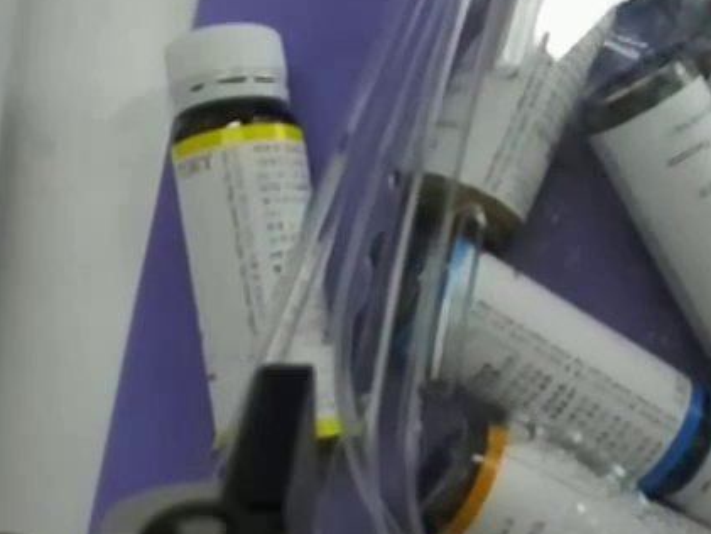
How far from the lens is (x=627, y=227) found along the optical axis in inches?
9.85

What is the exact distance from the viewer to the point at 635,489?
22.4 cm

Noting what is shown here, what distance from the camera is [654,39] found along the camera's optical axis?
24.1 cm

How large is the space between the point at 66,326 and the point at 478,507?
3.25 inches

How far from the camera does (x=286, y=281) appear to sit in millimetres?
215

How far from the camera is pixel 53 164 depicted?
0.236m

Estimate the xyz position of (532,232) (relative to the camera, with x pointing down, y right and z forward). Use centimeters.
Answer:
(-0.7, 3.6, 24.7)

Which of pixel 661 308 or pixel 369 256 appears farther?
pixel 661 308

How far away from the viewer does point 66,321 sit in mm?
232

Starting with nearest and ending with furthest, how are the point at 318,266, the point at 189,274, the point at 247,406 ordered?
the point at 247,406
the point at 318,266
the point at 189,274

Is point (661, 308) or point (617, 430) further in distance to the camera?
point (661, 308)

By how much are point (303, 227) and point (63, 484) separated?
0.064 metres

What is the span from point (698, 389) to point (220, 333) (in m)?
0.089

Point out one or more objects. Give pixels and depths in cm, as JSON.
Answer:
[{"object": "bottle", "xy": [238, 222], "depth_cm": 21.6}]

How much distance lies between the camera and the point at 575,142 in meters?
0.250

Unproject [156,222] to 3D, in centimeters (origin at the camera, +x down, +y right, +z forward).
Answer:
(-0.8, -3.8, 23.8)

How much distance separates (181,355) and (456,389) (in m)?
0.052

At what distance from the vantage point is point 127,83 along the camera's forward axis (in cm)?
24.1
